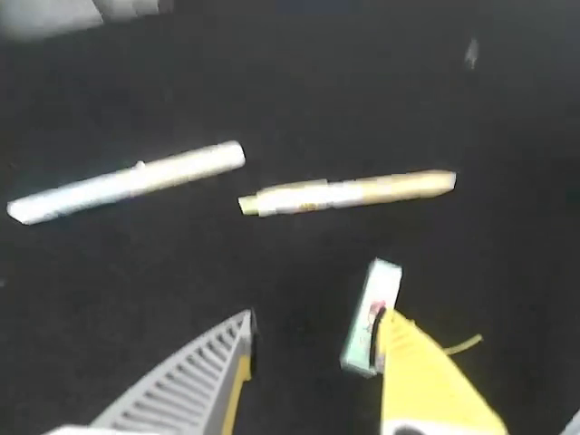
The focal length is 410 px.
Does point column 403, row 261 lie beyond 4.7 inches of the camera?
Answer: yes
How far is point column 314, row 409 from where the picture was taken? (Unit: inches) Round it. Digits only.
Answer: 9
Quick one: depth of point column 473, row 336? (Unit: inches) Round it. Digits only.
Answer: 10
